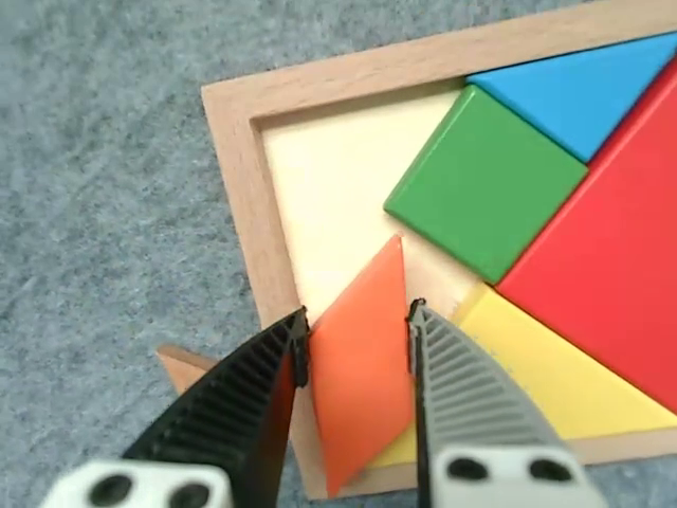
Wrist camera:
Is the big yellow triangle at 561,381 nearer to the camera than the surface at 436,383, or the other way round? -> That would be the surface at 436,383.
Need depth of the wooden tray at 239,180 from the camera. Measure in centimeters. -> Roughly 11.9 centimeters.
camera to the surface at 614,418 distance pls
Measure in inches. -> Close to 5.1 inches.
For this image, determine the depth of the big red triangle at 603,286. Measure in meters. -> Close to 0.120 meters.
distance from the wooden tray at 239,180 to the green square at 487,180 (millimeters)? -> I get 60 millimeters.
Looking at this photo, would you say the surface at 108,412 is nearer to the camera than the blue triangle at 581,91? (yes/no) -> No
